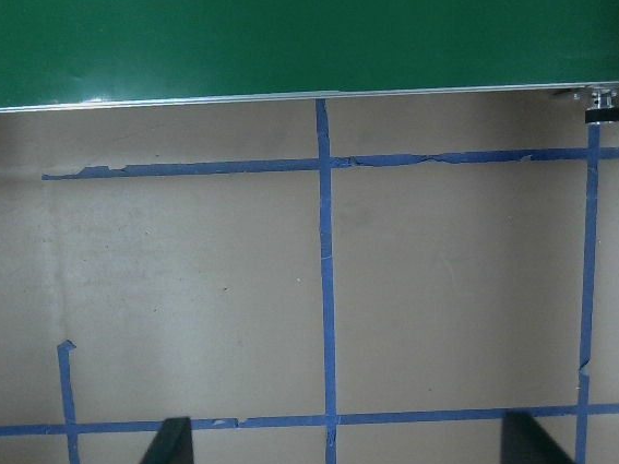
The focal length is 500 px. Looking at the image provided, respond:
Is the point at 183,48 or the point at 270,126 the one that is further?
the point at 270,126

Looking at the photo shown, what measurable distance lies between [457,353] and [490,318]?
45mm

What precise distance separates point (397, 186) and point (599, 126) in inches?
7.32

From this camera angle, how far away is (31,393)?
0.472 meters

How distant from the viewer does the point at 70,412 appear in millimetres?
475

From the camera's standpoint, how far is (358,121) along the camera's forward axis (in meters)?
0.447

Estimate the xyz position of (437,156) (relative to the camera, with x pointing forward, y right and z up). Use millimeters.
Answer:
(451, 114, 67)

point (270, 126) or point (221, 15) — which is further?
point (270, 126)

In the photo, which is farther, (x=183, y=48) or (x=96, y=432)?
(x=96, y=432)

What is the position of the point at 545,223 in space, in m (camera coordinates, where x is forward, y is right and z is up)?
(0.459, 0.214, 0.008)

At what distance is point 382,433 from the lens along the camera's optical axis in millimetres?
479

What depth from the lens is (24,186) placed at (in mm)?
451

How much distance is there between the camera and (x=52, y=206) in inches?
17.83

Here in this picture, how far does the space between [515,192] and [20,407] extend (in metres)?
0.503

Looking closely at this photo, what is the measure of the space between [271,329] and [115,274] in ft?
0.496

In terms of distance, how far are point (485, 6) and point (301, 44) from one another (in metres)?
0.136

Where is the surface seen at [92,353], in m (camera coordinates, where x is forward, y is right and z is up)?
(0.469, -0.203, -0.113)

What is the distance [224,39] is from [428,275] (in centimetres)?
26.5

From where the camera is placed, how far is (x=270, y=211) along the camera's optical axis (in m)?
0.455

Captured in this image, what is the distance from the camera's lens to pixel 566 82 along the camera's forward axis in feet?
1.220

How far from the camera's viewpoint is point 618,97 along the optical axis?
1.333 ft
